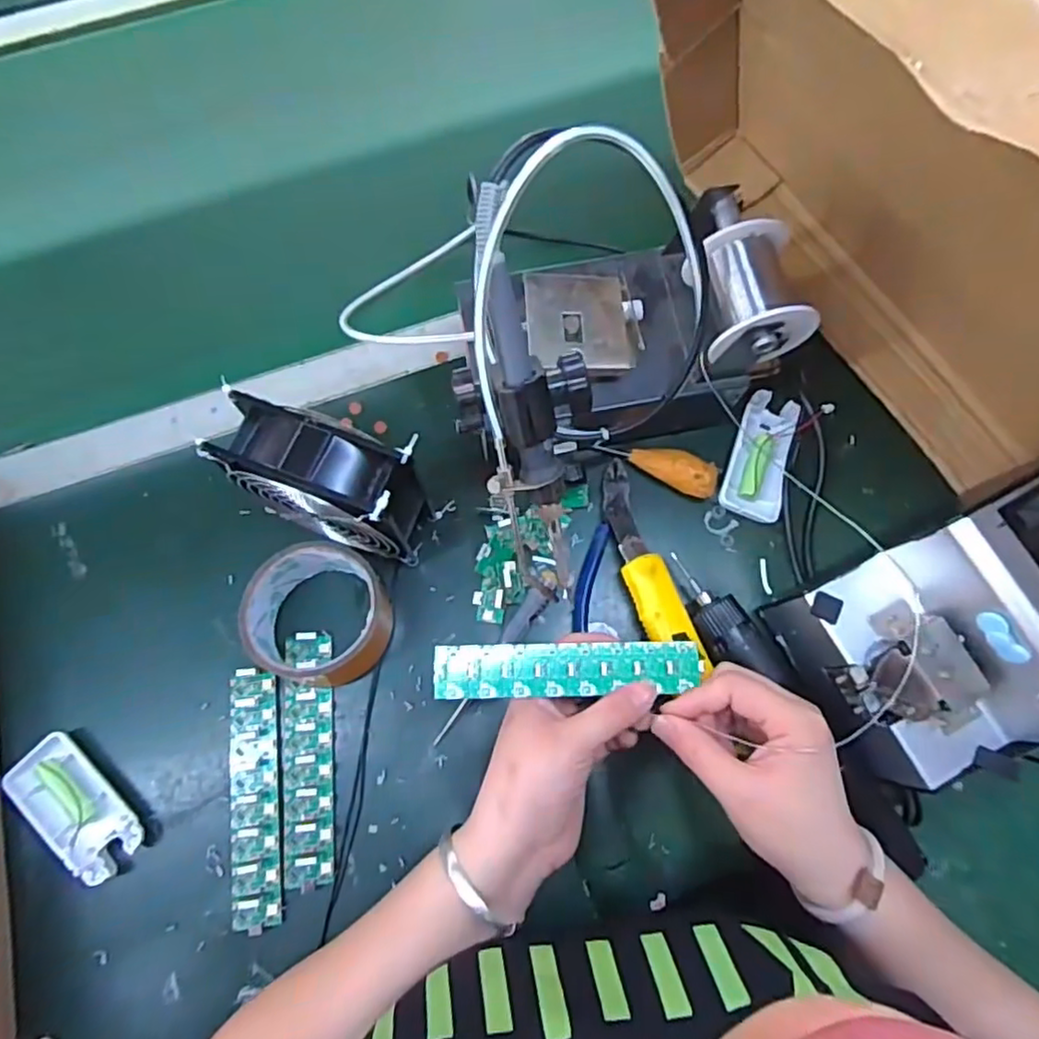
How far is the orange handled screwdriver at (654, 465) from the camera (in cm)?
48.8
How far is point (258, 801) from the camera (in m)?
0.425
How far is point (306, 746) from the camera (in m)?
0.428
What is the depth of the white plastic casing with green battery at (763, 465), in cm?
48.7
